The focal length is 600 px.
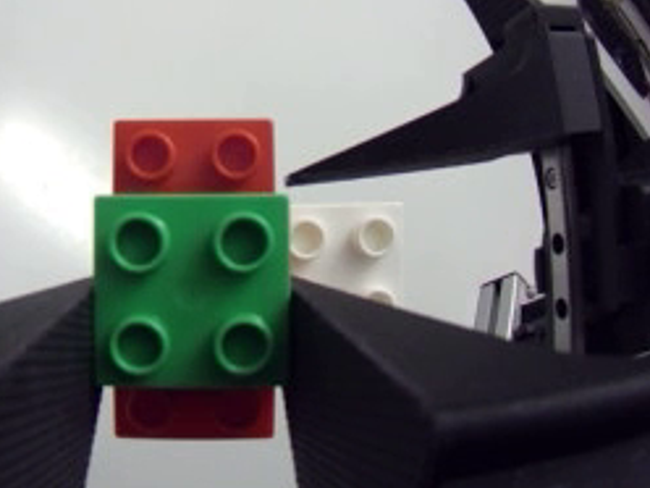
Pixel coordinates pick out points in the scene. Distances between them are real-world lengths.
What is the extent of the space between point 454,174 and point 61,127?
0.378 m

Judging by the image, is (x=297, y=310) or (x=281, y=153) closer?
(x=297, y=310)

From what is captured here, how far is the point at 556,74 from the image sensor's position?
152mm

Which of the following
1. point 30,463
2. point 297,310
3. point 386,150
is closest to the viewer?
point 30,463

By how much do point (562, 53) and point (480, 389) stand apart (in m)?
0.133

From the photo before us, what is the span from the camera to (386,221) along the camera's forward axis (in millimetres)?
140

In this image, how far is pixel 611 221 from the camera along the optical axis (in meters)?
0.158

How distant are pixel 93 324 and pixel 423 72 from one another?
0.561 m

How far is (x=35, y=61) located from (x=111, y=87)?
0.051 m

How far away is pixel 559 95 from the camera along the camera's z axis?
0.498 feet

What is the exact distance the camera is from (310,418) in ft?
0.285

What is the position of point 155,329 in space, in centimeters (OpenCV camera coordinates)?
(-2.6, 1.4, 9.2)

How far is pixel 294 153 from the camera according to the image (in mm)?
427

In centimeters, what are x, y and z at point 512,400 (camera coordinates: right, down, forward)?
(1.6, 1.4, 4.8)

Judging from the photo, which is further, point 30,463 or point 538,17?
point 538,17

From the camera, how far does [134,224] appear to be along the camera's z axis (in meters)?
0.096

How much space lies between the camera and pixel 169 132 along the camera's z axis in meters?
0.110

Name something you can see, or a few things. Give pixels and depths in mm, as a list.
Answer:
- green brick [192, 287]: 97 mm
- white brick [344, 237]: 139 mm
- longer red brick [192, 150]: 111 mm
